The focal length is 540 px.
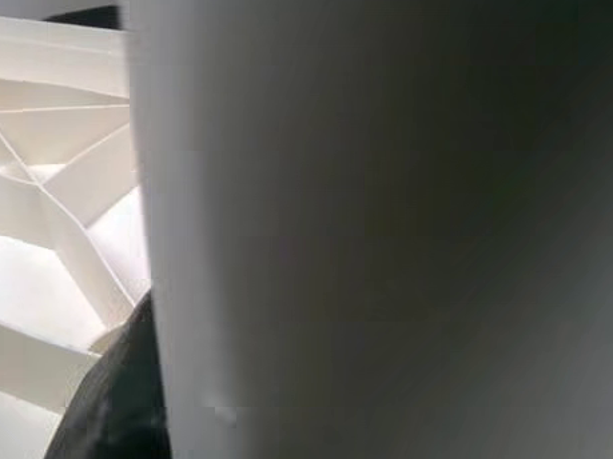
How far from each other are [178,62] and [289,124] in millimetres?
12

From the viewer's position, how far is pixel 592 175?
0.163 ft

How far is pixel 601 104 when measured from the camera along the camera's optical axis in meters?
0.047

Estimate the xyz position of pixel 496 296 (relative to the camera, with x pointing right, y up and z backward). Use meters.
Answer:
(0.018, -0.007, -0.053)

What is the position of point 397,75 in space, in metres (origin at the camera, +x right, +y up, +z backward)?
(0.007, 0.013, -0.044)

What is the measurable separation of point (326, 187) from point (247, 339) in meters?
0.019

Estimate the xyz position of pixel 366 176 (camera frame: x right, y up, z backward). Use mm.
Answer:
(5, 5, -48)

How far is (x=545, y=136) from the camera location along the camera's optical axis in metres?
0.047

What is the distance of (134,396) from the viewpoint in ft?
0.198

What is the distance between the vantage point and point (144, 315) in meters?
0.069

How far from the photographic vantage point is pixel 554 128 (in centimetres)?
4.7

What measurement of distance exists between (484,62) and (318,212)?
0.019 metres

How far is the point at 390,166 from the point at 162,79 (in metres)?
0.023

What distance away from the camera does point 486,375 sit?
57 millimetres

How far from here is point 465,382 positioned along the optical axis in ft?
0.189

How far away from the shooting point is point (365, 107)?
0.046 metres

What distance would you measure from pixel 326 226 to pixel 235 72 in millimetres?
16

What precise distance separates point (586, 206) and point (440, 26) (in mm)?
22
